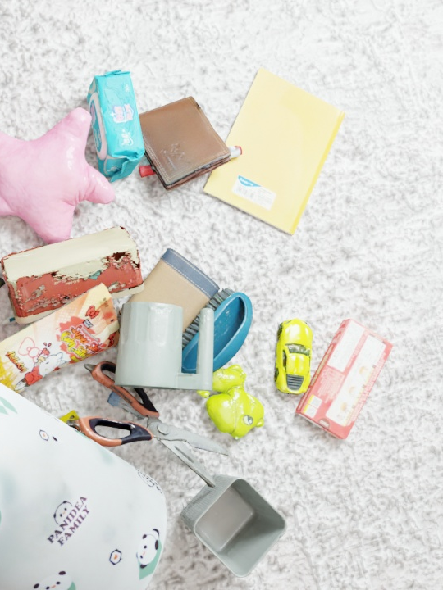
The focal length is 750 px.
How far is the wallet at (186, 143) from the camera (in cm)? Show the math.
Endpoints: (165, 105), (199, 176)
Real size ≈ 10.7 cm
Size in the image = √((199 - 165)² + (176 - 105)²) = 79 px
Depth = focal length · real size / size in the image = 750 · 10.7 / 79 = 101.6 cm
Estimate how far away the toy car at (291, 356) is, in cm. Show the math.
Endpoints: (295, 318), (291, 394)
Real size ≈ 10.4 cm
Size in the image = √((295 - 291)² + (394 - 318)²) = 76 px
Depth = focal length · real size / size in the image = 750 · 10.4 / 76 = 102.6 cm
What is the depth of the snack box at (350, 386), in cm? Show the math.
Endpoints: (370, 329), (319, 426)
Real size ≈ 15.1 cm
Size in the image = √((370 - 319)² + (426 - 329)²) = 110 px
Depth = focal length · real size / size in the image = 750 · 15.1 / 110 = 103.0 cm
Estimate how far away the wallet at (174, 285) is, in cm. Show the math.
Endpoints: (171, 249), (130, 303)
Real size ≈ 9.1 cm
Size in the image = √((171 - 130)² + (303 - 249)²) = 68 px
Depth = focal length · real size / size in the image = 750 · 9.1 / 68 = 100.4 cm
